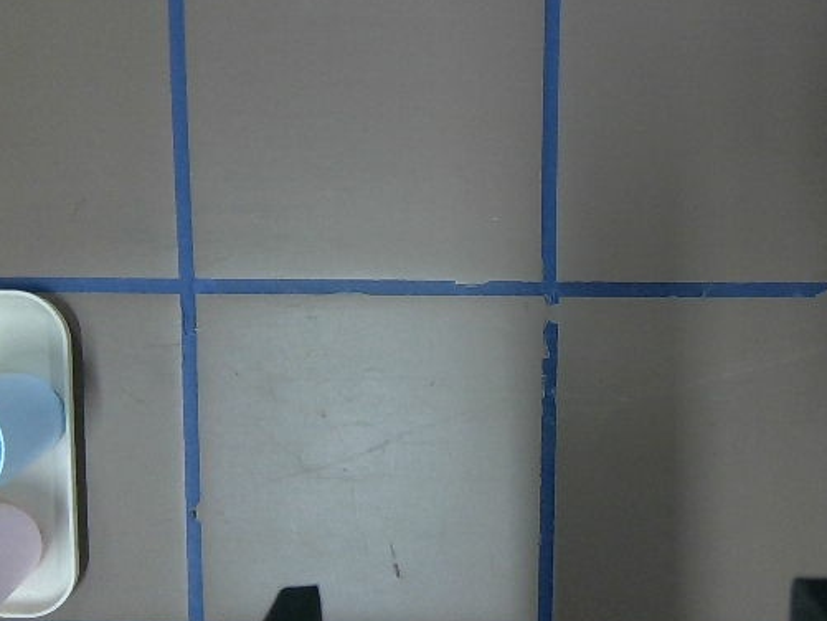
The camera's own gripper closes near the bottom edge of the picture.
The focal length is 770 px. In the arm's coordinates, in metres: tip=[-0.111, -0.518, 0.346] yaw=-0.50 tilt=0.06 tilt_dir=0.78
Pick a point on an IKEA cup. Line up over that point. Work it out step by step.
IKEA cup: at (10, 410)
Spot straight below the gripper: (508, 378)
Offset right in the image ≈ -0.296 m
Offset up in the image ≈ -0.005 m
Image right, in the arm's axes = (cos(yaw), sin(yaw)) = (cos(-0.50), sin(-0.50)) = (0.878, -0.479)
Image up, in the arm's axes = (-sin(yaw), cos(yaw)) = (0.479, 0.878)
Move = offset right × image right + offset up × image up = -0.296 × (0.878, -0.479) + (-0.005) × (0.479, 0.878) = (-0.262, 0.137) m
New position = tip + move = (-0.111, -0.518) + (-0.262, 0.137) = (-0.373, -0.381) m
Distance to move = √((-0.262)² + 0.137²) = 0.296 m
Lined up before moving (within 0.02 m)? 0.296 ≥ 0.02, so no
